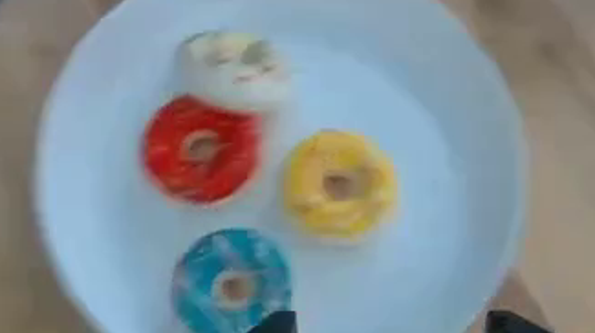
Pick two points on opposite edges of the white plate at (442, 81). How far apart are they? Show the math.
Physical size ≈ 19.7 cm
Opposite edges: (41, 128), (522, 216)
Size in pixels = √((522 - 41)² + (216 - 128)²) = 489 px
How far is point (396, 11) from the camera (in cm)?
27.0
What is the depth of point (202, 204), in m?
0.240
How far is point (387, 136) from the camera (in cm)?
26.9
